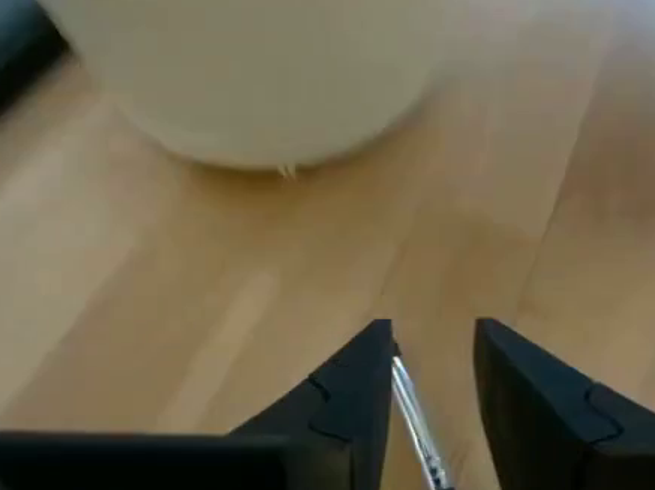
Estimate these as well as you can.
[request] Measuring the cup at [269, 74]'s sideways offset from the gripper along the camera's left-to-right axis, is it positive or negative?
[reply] Negative.
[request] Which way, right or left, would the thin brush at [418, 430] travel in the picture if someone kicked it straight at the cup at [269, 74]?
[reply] Left.
